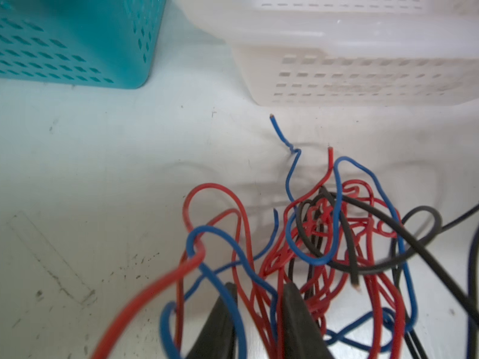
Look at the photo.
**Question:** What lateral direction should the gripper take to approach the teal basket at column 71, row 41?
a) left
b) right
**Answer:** a

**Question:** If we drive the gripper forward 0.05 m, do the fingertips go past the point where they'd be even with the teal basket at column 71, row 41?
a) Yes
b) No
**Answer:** b

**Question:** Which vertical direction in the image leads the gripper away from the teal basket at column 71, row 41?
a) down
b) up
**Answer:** a

